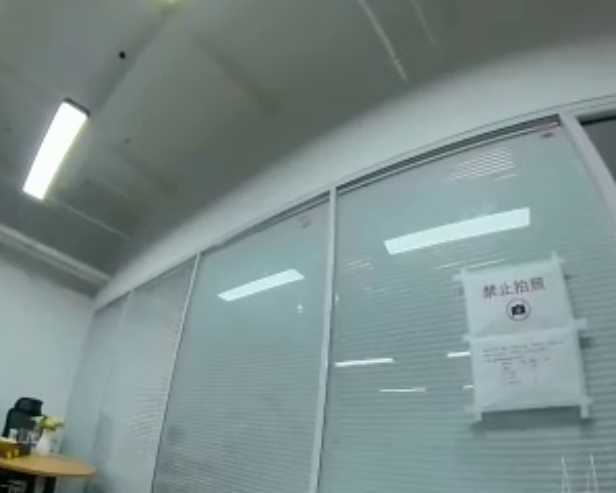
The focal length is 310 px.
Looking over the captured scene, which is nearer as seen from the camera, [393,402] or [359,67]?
[393,402]

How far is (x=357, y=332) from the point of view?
1118mm

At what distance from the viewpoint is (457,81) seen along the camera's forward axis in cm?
162.9

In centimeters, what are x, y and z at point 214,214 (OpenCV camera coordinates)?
(-66.5, -25.1, 227.3)

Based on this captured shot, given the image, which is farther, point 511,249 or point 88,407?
point 88,407

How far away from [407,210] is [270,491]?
48.38 inches

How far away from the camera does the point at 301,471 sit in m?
0.89

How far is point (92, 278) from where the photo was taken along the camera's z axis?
303.7cm

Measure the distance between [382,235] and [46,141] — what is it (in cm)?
222.0

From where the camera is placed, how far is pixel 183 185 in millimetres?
3016

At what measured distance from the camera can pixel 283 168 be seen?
205.4 cm

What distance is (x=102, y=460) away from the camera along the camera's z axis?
1558 mm

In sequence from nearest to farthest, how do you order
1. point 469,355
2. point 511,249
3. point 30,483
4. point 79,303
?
1. point 469,355
2. point 511,249
3. point 30,483
4. point 79,303

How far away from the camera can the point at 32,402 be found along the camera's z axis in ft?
6.54

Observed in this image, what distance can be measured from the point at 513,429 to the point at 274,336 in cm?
96.1

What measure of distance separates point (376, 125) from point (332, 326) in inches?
45.81

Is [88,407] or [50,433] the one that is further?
[88,407]

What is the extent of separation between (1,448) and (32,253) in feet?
7.32

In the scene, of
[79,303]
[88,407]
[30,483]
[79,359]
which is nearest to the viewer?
[30,483]

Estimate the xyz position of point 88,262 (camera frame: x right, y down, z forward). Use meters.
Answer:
(-2.565, 0.047, 3.224)

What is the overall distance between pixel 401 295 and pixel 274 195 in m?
1.09

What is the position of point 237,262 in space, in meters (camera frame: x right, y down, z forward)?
(-0.403, 0.081, 1.800)

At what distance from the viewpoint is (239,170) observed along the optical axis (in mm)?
2408
